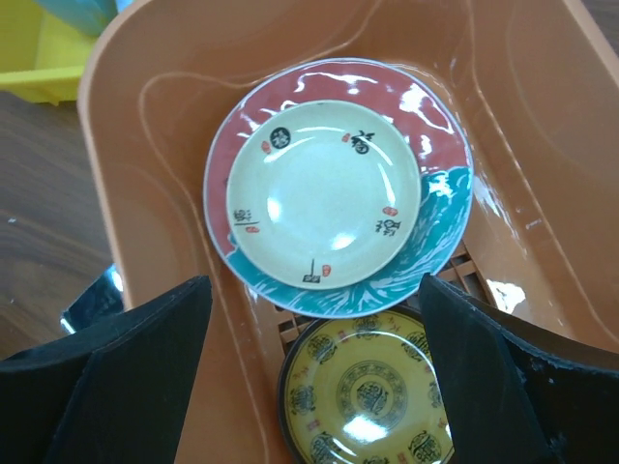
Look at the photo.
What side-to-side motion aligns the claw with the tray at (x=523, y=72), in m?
right 0.13 m
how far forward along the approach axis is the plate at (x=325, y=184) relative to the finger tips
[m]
0.15 m
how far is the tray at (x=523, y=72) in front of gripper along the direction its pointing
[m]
0.15 m
